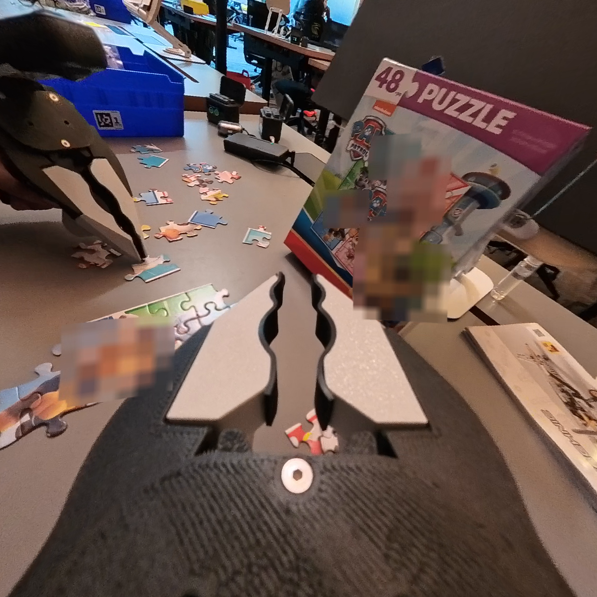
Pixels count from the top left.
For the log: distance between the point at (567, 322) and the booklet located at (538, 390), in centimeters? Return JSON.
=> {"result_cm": 18.6}
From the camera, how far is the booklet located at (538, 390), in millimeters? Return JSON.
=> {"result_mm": 275}
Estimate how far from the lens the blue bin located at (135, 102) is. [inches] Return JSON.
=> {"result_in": 18.2}
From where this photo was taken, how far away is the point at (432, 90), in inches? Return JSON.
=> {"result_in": 8.6}
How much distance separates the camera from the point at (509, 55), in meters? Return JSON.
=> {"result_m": 0.232}
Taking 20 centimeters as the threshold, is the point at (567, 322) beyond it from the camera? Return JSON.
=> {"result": true}
